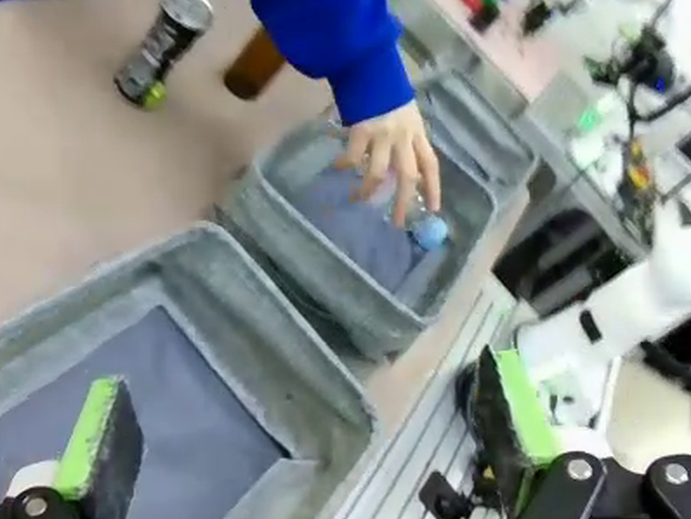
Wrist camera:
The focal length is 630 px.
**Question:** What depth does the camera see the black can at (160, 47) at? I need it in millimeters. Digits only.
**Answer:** 554

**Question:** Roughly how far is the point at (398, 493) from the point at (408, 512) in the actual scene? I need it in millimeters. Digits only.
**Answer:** 27

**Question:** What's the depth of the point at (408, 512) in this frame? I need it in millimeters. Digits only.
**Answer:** 726

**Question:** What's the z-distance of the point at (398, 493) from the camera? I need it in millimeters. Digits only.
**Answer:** 734

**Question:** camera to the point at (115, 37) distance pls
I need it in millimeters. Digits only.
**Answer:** 641

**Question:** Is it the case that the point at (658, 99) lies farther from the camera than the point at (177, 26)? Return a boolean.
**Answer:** true

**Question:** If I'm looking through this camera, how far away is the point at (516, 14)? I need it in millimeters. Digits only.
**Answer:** 2416

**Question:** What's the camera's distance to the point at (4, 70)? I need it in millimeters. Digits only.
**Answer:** 511

